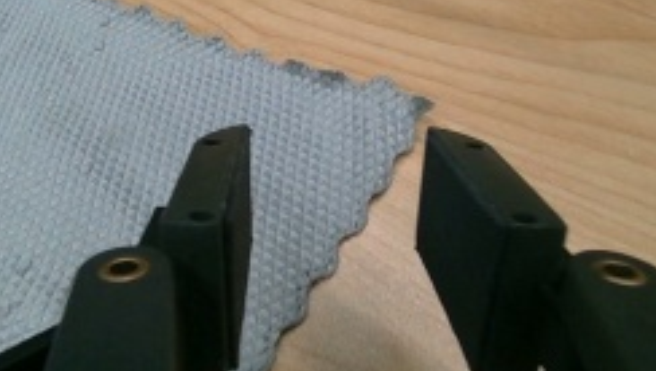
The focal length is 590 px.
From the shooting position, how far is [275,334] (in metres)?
0.127

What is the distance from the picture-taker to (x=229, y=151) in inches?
3.68

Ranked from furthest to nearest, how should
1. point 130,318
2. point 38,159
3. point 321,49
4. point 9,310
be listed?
point 321,49 → point 38,159 → point 9,310 → point 130,318

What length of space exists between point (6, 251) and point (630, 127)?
16.2 centimetres

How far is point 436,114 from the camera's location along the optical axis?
6.34 inches

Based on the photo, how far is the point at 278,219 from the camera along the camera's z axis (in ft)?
0.466

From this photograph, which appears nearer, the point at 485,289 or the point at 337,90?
the point at 485,289

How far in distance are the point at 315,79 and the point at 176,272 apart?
0.104 metres

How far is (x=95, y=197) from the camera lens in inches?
5.80

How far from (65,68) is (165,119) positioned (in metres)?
0.042

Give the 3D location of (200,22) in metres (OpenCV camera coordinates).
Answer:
(-0.042, -0.053, 0.186)

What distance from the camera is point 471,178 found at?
0.086m

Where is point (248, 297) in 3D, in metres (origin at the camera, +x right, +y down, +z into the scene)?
(-0.018, 0.025, 0.131)

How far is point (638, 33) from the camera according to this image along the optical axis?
0.177m

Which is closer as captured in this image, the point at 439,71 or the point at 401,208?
the point at 401,208

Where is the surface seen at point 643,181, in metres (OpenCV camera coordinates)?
(0.077, -0.001, 0.147)

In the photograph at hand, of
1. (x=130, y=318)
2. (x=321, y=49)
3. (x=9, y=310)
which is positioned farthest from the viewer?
(x=321, y=49)

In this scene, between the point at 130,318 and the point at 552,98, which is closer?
the point at 130,318

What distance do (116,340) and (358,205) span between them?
0.298ft

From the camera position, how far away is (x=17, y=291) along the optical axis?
133 millimetres

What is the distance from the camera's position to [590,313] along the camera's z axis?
0.066m

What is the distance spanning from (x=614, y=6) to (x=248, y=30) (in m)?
0.114

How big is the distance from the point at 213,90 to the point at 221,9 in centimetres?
3.8
